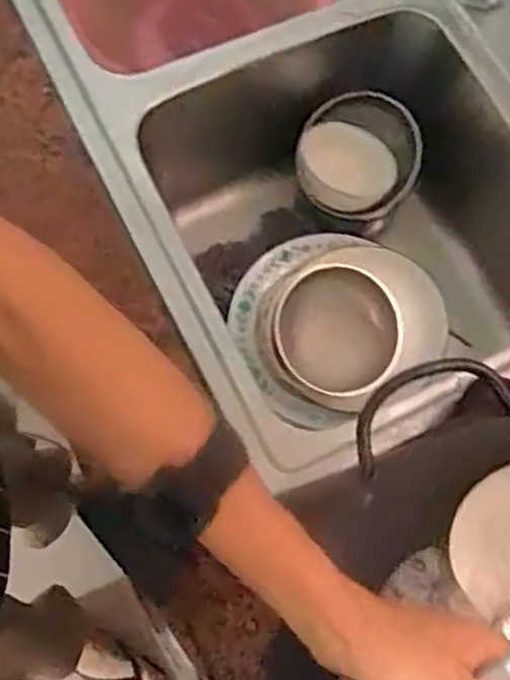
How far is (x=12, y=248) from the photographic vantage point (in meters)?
0.339

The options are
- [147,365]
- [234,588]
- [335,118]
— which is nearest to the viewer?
[147,365]

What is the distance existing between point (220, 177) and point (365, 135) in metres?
0.160

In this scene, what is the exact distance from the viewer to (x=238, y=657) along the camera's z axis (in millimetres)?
496

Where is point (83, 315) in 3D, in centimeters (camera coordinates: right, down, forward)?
(-8.0, -1.0, 34.8)

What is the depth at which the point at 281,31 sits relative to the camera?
2.186 feet

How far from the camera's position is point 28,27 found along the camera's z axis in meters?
0.665

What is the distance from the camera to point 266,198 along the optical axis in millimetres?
808

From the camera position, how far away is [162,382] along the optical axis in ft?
1.148

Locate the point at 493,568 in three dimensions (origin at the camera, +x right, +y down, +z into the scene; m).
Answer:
(0.167, 0.161, 0.501)

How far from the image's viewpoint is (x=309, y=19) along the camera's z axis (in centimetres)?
66.9

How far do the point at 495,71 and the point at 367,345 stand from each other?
0.872ft

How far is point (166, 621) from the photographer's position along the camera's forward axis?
1.656 feet

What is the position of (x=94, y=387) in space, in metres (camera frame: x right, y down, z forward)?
(-0.075, 0.023, 0.347)

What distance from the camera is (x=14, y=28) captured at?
66.5cm

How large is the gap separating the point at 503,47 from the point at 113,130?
352 mm

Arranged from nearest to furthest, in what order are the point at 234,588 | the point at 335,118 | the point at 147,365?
1. the point at 147,365
2. the point at 234,588
3. the point at 335,118

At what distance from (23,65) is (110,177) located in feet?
0.421

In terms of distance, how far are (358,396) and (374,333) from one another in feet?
0.211

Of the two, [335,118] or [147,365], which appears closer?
[147,365]

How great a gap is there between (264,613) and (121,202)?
346mm
